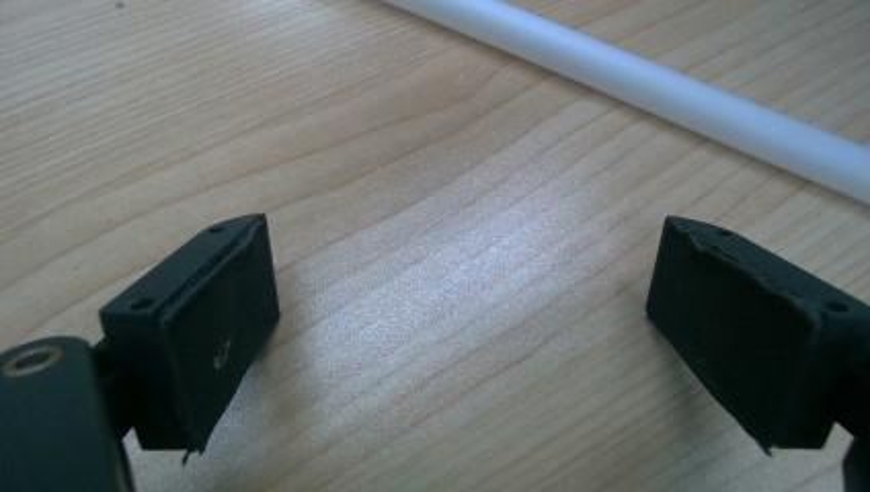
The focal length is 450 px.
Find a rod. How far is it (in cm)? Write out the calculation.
Location: (657, 93)
Edges: (626, 104), (644, 60)
Span in pixels = sqrt((644 - 626)^2 + (104 - 60)^2) = 48 px
True span: about 1.3 cm
Distance = focal length * true span / span in pixels = 450 * 1.3 / 48 = 12.2 cm
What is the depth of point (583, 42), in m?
0.13
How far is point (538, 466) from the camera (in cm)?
8.9
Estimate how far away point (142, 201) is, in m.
0.11
